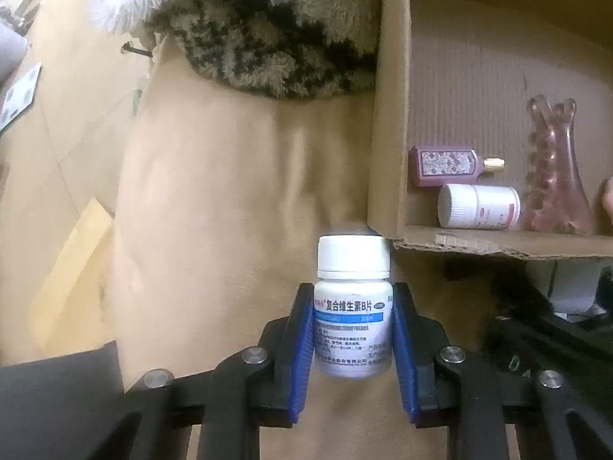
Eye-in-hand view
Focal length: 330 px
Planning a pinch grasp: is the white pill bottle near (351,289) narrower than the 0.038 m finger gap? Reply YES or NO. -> YES
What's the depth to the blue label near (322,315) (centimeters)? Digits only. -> 10.0
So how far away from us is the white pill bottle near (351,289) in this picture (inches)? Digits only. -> 3.9
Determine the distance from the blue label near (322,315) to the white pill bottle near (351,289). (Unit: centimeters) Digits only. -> 1.3
